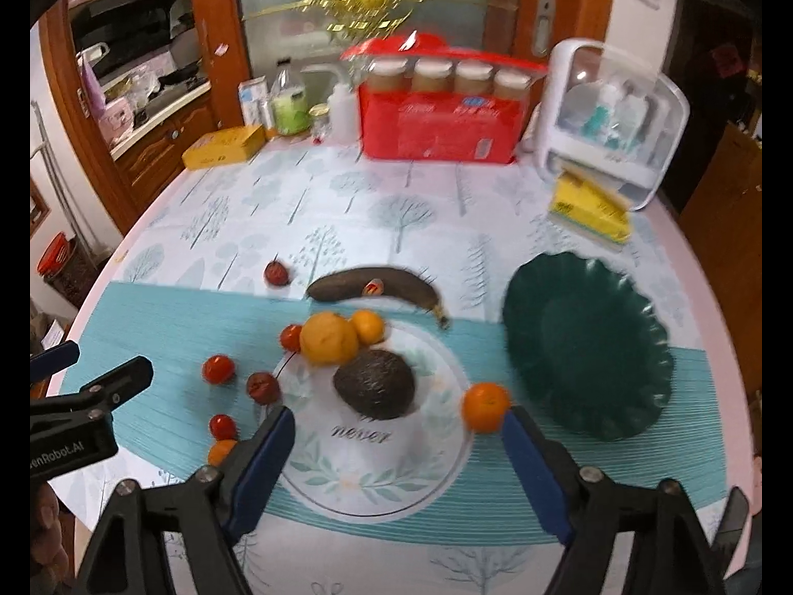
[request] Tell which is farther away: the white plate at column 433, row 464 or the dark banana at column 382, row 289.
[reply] The dark banana
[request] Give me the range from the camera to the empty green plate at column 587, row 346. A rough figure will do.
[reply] 12 in
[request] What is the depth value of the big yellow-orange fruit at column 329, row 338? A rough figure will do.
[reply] 10 in
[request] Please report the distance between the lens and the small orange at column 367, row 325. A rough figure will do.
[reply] 12 in
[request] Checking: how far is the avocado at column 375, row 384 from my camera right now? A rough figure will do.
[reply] 9 in
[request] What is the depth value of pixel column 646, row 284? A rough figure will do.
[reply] 15 in
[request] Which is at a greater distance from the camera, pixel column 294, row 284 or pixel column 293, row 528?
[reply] Pixel column 294, row 284
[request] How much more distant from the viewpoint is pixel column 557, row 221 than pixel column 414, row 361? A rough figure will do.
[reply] 5 in
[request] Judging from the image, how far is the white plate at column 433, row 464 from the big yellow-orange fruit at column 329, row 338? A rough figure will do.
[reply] 6 in
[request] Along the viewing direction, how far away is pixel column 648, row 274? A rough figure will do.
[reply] 15 in
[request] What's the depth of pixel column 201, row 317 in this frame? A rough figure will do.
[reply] 13 in
